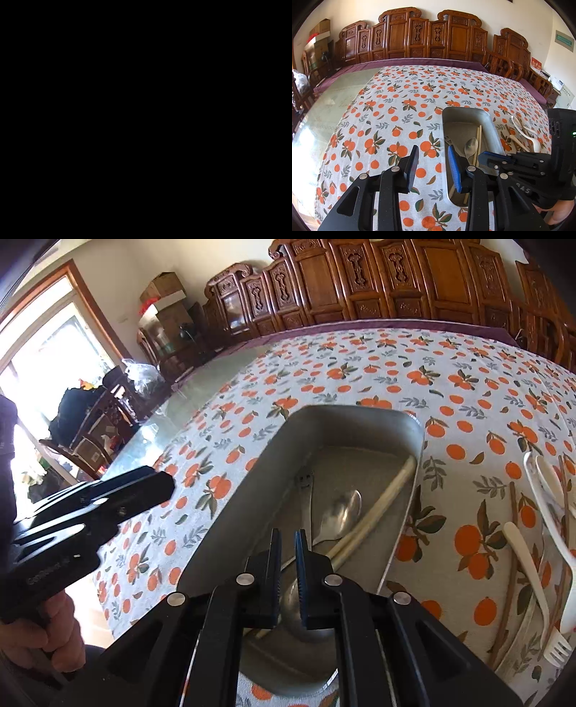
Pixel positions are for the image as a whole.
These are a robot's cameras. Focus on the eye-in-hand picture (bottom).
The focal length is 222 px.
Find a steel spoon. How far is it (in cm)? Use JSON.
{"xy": [342, 512], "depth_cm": 17.1}
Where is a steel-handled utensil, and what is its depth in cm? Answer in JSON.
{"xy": [306, 491], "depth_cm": 21.1}
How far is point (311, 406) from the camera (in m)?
0.200
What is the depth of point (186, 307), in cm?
136.1
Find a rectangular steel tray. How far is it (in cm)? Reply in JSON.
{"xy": [410, 425], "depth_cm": 15.3}
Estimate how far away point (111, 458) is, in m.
1.002
